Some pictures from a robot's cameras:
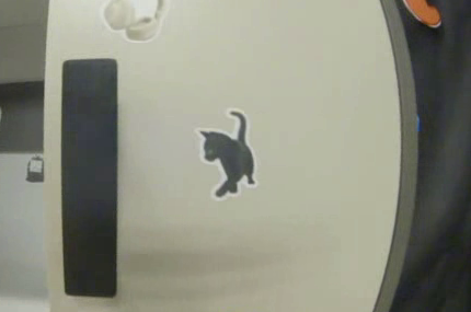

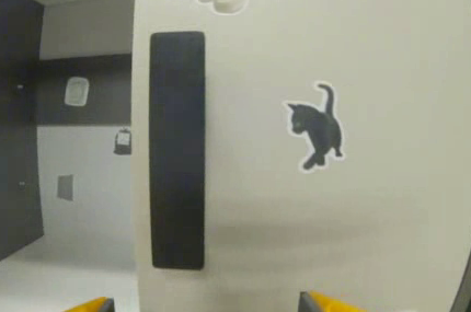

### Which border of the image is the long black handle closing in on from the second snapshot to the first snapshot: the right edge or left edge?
Left edge

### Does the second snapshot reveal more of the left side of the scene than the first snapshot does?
Yes

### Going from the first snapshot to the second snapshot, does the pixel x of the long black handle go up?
Yes

